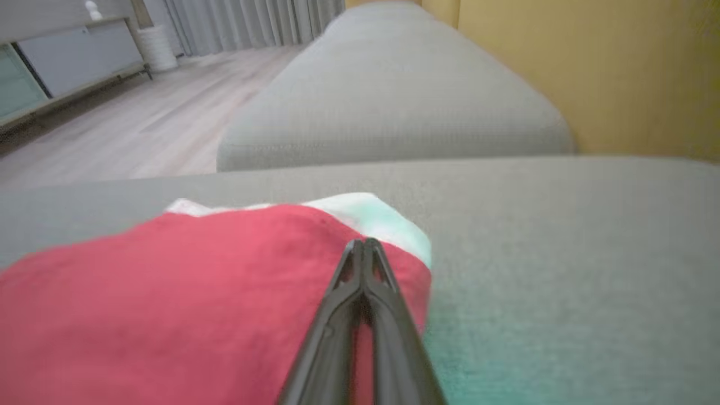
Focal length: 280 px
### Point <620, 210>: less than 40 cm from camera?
Yes

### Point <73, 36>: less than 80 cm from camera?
No

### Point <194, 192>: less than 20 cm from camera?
No

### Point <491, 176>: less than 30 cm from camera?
Yes

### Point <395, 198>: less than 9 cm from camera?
No

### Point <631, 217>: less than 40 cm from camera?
Yes

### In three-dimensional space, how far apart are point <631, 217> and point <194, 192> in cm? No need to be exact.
34

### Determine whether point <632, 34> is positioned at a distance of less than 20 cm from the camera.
No

